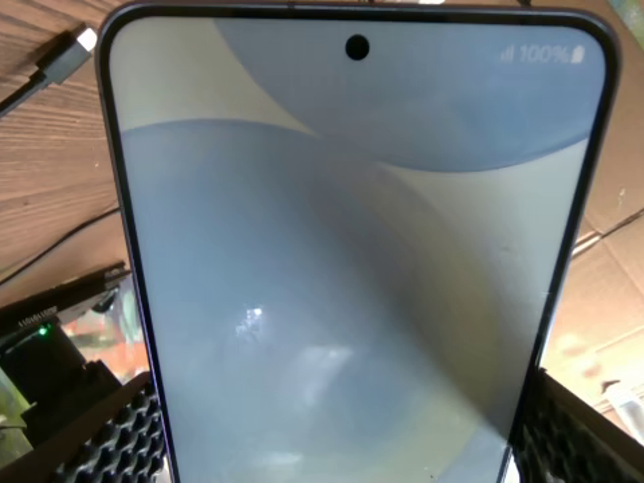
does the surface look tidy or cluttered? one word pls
Cluttered
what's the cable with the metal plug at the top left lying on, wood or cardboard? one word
Wood
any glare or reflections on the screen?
Yes, there are hazy reflections and a few bright spots on the lower part of the screen.
What distance is the phone at pixel <354, 270> from the camera at (millimetres)? Just the number.
74
Depth to the point at <317, 86>, please. I need it in millimetres. Just the number.
62
Roughly how far is the phone at pixel <354, 270> from the point at <63, 395> in the actual scene (millimetres)? Just the number.
459
